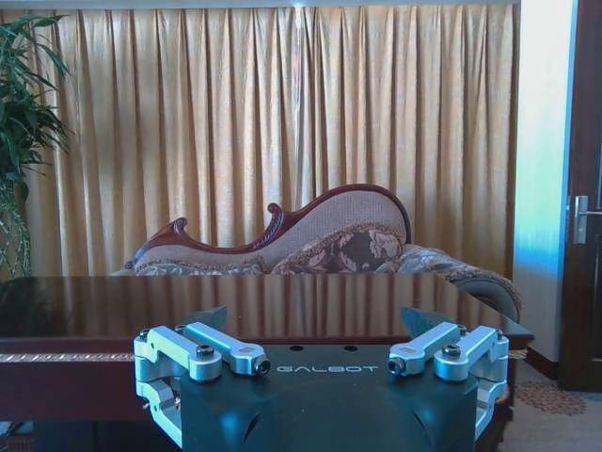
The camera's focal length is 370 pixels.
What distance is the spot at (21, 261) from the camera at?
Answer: Around 2.12 m.
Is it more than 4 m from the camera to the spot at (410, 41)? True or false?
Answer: False.
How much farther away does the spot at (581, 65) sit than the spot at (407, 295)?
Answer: Around 0.95 m.
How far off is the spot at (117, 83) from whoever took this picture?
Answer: Around 2.65 m.
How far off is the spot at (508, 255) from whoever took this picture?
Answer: Around 2.73 m.
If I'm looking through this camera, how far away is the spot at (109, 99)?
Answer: Around 2.66 m.
